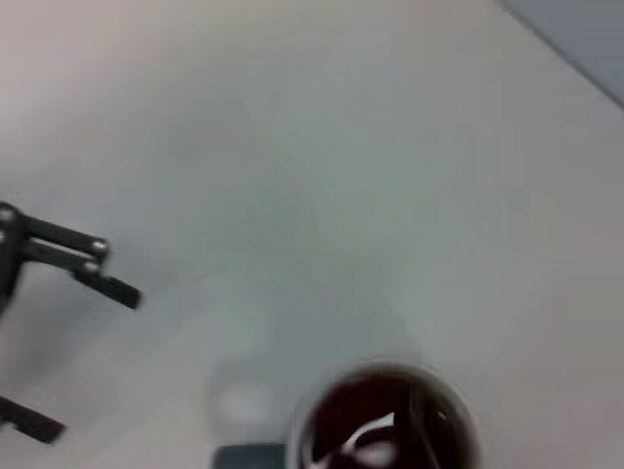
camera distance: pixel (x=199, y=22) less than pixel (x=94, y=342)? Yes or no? no
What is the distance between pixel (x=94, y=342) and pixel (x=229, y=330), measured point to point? Going straight from pixel (x=94, y=342) to pixel (x=229, y=330) covers 0.077 m.
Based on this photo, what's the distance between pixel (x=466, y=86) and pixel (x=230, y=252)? The vector from pixel (x=466, y=86) to pixel (x=230, y=252) has a length of 0.190 m.
